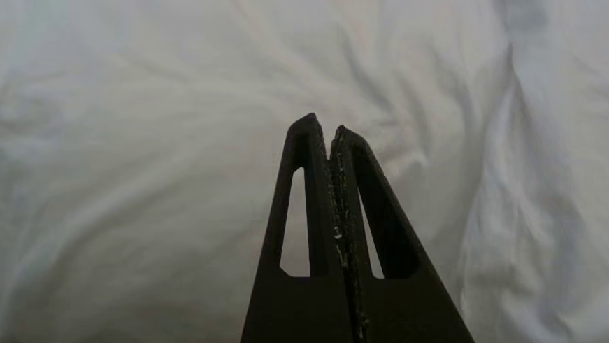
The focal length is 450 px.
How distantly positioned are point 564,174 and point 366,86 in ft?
0.46

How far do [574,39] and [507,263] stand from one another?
0.493 feet

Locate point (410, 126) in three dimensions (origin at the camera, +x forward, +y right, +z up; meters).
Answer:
(0.319, 0.075, 0.032)

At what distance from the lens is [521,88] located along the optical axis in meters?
0.29

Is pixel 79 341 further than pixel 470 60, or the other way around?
pixel 79 341

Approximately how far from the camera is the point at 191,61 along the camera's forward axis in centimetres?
33.5

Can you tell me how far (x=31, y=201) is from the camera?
0.35m

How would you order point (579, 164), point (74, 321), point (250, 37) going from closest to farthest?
point (579, 164) → point (250, 37) → point (74, 321)

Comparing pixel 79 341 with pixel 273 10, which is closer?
pixel 273 10

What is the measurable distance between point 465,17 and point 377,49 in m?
0.07

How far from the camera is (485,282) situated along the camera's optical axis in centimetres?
30.8

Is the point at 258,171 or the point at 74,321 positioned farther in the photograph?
the point at 74,321

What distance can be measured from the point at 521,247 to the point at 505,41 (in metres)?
0.15

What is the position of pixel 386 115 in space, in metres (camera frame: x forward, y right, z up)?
(0.319, 0.057, 0.040)

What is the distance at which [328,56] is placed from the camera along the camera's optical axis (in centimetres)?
33.1

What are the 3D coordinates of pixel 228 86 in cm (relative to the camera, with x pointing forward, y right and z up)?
(32.7, -5.6, 6.2)

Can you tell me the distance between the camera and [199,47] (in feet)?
1.11

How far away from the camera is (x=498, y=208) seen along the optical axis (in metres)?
0.29

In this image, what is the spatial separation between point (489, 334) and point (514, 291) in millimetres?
42

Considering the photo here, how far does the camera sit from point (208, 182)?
32.8cm

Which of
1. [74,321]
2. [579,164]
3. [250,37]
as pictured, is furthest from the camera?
[74,321]

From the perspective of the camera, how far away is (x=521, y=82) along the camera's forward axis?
0.29 meters
